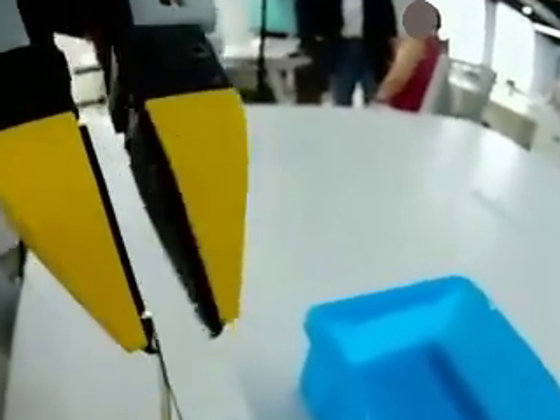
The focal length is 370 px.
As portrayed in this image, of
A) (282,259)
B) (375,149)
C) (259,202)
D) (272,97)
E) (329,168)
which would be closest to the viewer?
(282,259)

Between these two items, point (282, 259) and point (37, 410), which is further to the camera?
point (282, 259)

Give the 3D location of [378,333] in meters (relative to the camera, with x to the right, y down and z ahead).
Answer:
(0.060, 0.068, 0.203)

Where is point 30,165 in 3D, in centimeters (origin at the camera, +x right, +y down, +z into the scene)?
(-4.2, -0.9, 5.3)

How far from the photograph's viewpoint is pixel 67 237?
54 millimetres

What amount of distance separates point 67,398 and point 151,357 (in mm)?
55

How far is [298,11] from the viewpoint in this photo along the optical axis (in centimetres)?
180.1

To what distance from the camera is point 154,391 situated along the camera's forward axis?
0.175 m

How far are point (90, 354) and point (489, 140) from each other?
1020 mm

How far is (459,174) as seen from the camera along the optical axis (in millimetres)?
576

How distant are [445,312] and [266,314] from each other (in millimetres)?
121

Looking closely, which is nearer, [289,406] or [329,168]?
[289,406]

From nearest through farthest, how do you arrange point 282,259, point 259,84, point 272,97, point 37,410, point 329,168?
point 37,410 < point 282,259 < point 329,168 < point 259,84 < point 272,97

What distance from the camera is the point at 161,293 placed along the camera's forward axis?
9.66 inches

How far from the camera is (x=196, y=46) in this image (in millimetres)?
76

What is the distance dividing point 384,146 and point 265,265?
1.418 ft

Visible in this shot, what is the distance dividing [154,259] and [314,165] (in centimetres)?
28.6

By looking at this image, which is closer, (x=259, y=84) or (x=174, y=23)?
(x=174, y=23)

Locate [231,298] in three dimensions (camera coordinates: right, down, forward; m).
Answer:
(-0.009, 0.017, 0.069)

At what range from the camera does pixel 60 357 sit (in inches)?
7.04

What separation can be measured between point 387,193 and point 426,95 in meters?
1.262

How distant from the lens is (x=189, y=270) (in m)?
0.070

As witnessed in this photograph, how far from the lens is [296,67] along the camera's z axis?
2.393 metres
